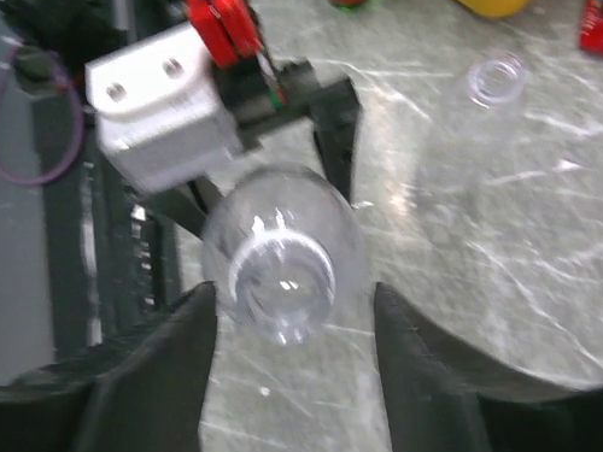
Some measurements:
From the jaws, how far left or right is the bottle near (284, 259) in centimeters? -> For the bottle near (284, 259): 0.3 cm to the left.
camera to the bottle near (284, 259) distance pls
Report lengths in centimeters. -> Looks like 14.3 cm.
